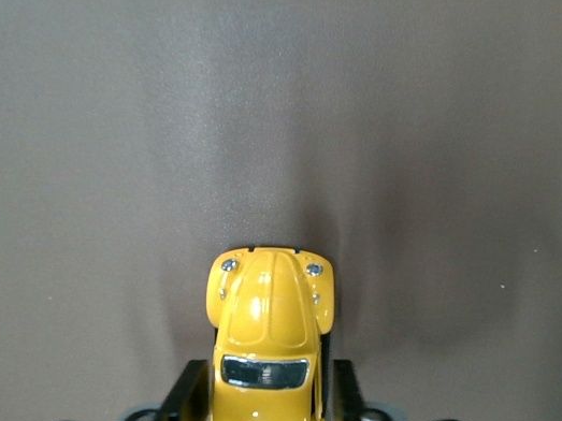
Query: Where along the depth axis is the surface at (x=471, y=244), counting from the camera?
Result: About 15.8 centimeters
Query: How far away does the yellow beetle car near (x=268, y=360) sit from the point where this was shot?
Result: About 14.0 centimeters
Query: how far away is the surface at (x=225, y=385) from the camera in this shot
Result: About 13.9 centimeters
Query: what depth is the surface at (x=405, y=172) at
Result: About 15.7 centimeters
Query: The surface at (x=27, y=420) — depth?
Result: About 18.2 centimeters
